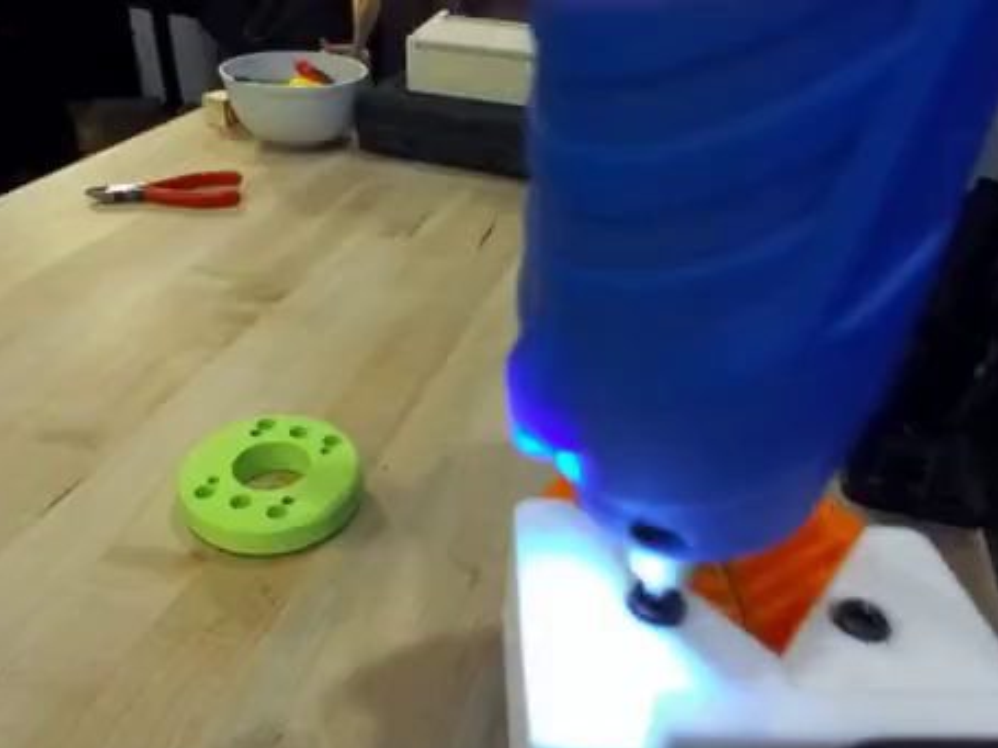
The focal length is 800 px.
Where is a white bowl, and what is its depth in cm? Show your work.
Location: (292, 93)
Endpoints: (229, 98), (356, 98)
Apparent size = 356 − 229 = 127 px
Physical size ≈ 12.6 cm
Distance from the camera = focal length × physical size / apparent size = 800 × 12.6 / 127 = 79.4 cm
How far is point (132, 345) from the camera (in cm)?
51.8
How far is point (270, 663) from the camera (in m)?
0.327
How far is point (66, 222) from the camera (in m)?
0.668
